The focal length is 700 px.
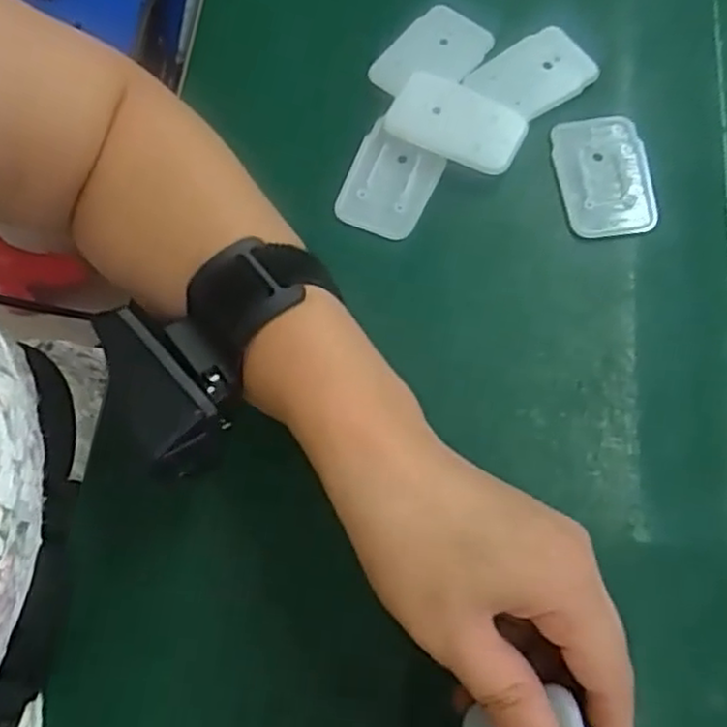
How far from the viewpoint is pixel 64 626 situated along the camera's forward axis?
29.7 centimetres

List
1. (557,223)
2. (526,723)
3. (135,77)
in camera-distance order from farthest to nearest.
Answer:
(557,223) → (135,77) → (526,723)

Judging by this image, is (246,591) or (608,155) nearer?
(246,591)

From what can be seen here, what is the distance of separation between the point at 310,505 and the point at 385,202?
156 mm

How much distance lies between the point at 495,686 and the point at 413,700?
9.9 cm

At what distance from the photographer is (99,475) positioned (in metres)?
0.304

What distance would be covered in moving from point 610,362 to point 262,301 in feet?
0.575

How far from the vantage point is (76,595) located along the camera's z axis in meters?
0.300

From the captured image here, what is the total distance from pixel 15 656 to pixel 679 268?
0.334 meters

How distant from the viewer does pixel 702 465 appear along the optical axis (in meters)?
0.306

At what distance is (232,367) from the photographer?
0.252m

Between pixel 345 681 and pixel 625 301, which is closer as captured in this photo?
pixel 345 681

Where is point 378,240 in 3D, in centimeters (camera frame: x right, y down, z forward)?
(0.8, -6.3, 35.6)

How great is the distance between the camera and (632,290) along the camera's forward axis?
33.9 centimetres

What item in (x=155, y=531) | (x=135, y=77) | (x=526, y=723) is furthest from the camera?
(x=155, y=531)

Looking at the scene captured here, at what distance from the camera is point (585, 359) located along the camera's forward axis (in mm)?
332

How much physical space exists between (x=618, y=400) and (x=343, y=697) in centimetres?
17.9

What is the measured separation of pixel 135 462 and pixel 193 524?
0.037 metres

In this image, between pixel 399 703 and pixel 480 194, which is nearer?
pixel 399 703

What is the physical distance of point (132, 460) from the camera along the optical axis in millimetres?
307

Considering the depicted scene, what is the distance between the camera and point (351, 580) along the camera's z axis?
315 mm

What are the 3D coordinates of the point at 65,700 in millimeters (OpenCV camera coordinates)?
(-122, 137, 291)

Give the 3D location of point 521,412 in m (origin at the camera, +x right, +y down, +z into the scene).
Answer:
(0.072, 0.022, 0.323)
